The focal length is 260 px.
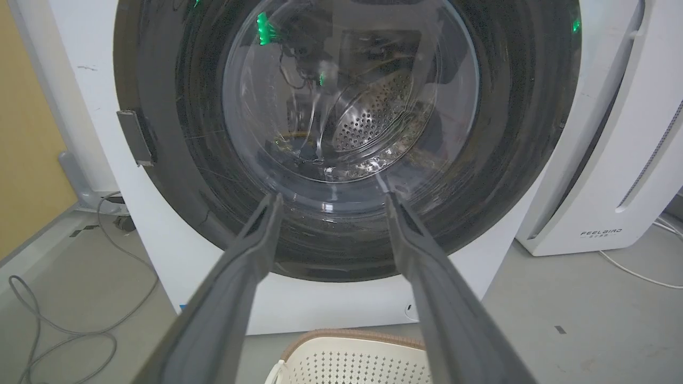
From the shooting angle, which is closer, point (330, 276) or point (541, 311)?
point (330, 276)

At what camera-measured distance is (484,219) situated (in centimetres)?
35.5

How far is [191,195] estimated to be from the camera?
1.031ft

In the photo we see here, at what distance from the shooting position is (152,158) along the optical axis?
279 millimetres

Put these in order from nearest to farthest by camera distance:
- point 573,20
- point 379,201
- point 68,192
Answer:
point 573,20 → point 379,201 → point 68,192

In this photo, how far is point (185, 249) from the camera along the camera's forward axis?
394mm

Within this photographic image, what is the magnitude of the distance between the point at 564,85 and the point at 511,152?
0.09 meters

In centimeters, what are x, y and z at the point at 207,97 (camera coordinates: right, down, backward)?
(-14.6, -9.7, -28.8)

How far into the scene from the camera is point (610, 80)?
514 millimetres

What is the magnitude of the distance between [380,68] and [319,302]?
16.12 inches

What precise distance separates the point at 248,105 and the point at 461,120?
0.902ft

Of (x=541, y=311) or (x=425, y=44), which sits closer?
(x=425, y=44)

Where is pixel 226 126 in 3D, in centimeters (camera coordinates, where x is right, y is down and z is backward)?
(-13.7, -7.1, -31.8)

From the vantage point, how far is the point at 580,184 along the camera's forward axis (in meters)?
0.62

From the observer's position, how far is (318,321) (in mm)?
516

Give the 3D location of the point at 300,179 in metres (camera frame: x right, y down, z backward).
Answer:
(-0.056, -0.007, -0.385)

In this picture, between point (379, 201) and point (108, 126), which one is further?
point (379, 201)

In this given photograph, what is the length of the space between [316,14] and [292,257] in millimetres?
312

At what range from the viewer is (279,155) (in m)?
0.37

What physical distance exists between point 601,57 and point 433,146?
500mm

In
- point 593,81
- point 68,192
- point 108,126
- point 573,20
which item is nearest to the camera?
point 573,20

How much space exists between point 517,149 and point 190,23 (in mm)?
379

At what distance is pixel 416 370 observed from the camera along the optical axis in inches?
16.48
